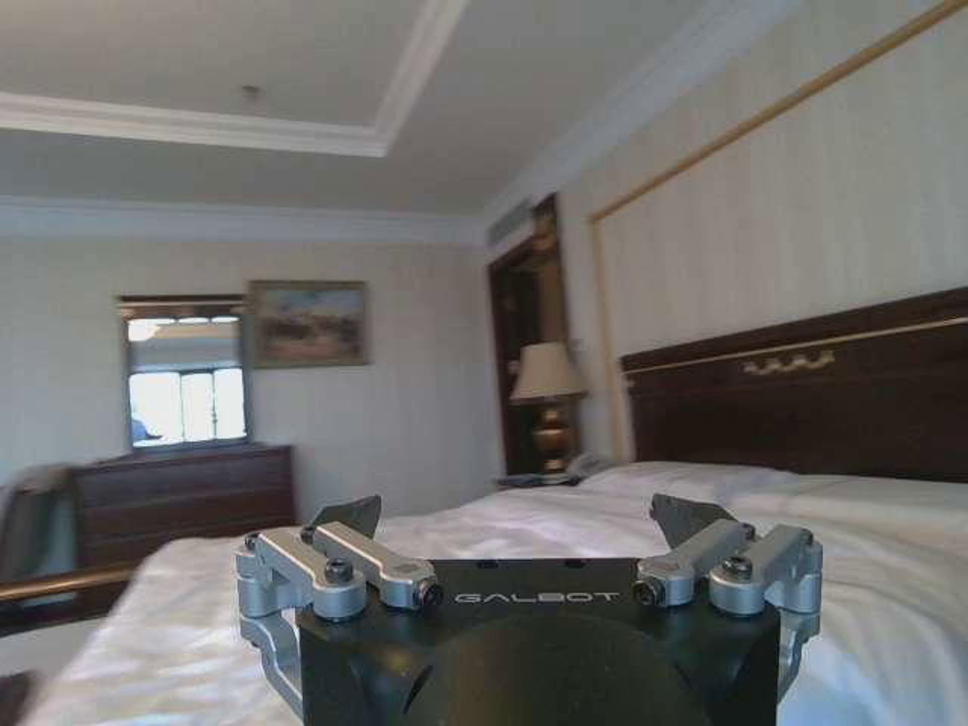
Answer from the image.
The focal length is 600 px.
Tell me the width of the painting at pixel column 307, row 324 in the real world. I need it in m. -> around 0.768 m
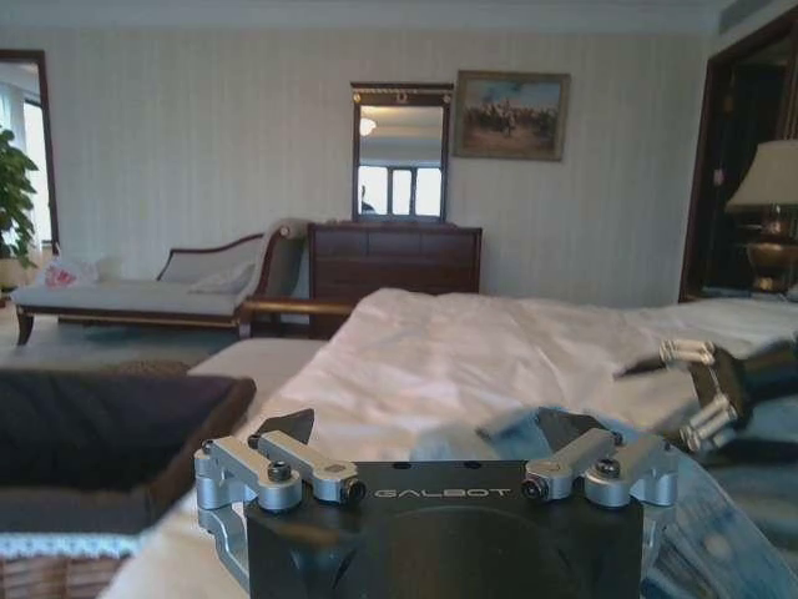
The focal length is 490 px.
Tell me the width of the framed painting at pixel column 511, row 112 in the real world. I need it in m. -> around 0.788 m
